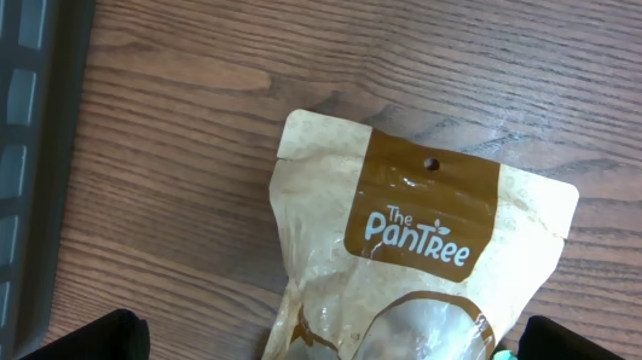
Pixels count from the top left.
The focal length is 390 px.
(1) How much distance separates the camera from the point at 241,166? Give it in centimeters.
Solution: around 22.9 cm
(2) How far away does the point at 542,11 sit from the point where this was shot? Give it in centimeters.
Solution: around 19.8 cm
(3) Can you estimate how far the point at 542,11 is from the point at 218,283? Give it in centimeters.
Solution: around 23.2 cm
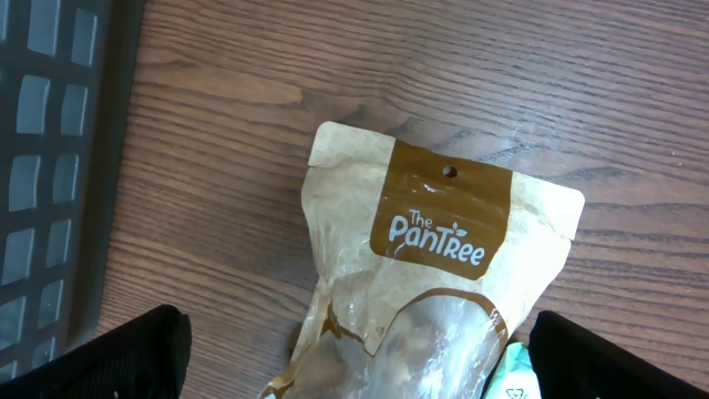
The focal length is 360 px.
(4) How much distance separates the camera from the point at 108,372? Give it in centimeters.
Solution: around 6.9 cm
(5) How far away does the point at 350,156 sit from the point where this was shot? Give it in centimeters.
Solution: around 19.8 cm
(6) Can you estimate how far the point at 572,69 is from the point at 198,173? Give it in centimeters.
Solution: around 23.2 cm
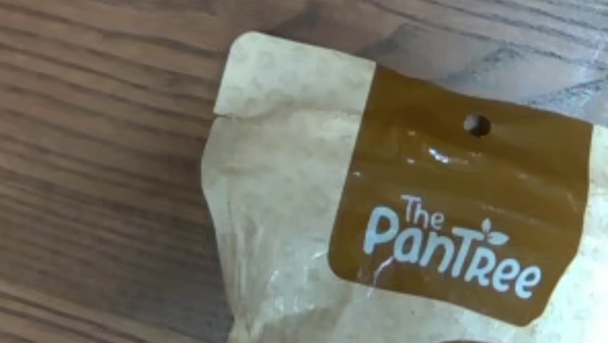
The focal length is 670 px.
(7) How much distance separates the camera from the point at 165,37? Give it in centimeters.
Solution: around 22.4 cm
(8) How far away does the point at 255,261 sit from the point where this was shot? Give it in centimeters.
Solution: around 18.9 cm
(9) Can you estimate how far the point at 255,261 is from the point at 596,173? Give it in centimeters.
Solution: around 10.4 cm
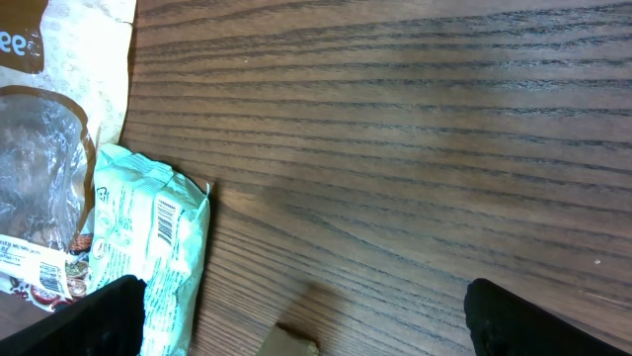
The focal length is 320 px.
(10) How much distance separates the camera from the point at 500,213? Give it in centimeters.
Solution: around 12.1 cm
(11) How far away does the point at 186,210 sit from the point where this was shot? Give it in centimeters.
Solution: around 15.8 cm
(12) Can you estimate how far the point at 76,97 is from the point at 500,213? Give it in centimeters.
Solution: around 21.7 cm
